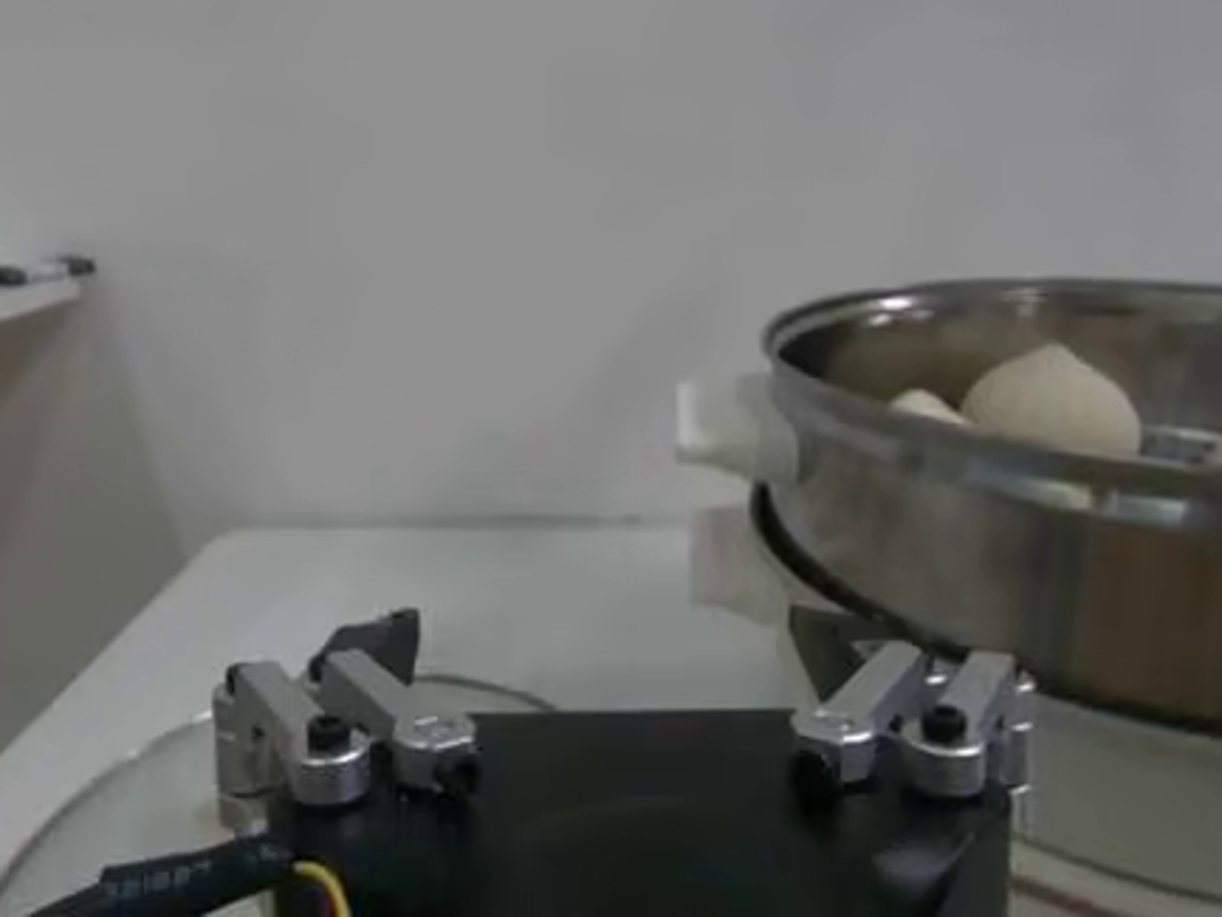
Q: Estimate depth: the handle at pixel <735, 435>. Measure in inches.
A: Roughly 13.3 inches.
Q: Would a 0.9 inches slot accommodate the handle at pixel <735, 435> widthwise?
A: no
